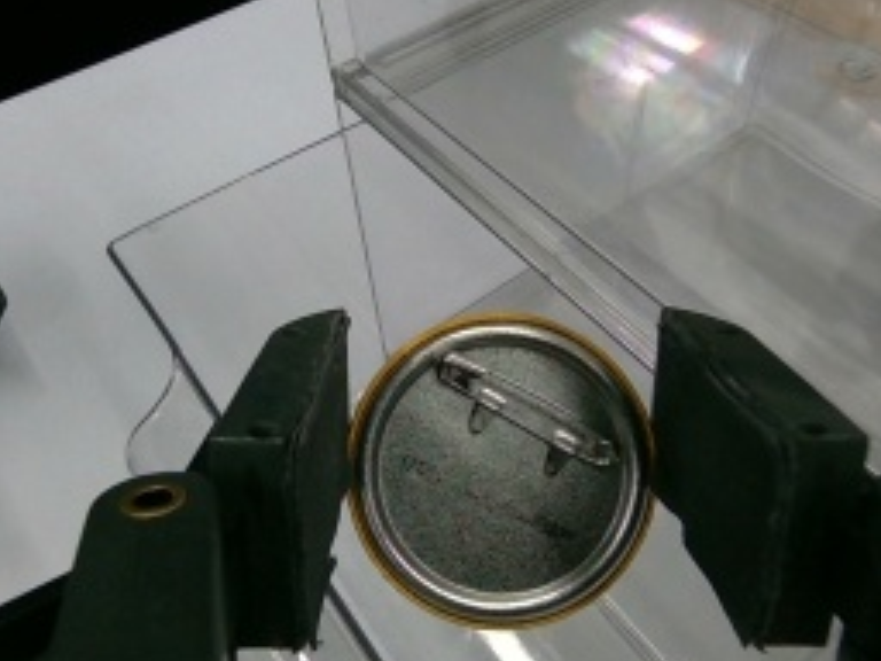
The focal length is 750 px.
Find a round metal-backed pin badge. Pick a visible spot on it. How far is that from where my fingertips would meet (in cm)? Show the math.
Where the fingertips would meet: pixel (498, 363), depth: about 11.2 cm
Round metal-backed pin badge: pixel (497, 435), depth: about 9.3 cm
Forward = object depth - fingertip depth = 9.3 - 11.2 = -1.9 cm
Right of the fingertips: about -0.2 cm
Down from the fingertips: about 0.8 cm
Straight-line distance = sqrt(forward^2 + right^2 + down^2) = sqrt((-1.9)^2 + (-0.2)^2 + 0.8^2) = 2.1 cm
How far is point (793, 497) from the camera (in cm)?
6.5
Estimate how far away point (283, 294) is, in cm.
19.4
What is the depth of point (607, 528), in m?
0.09
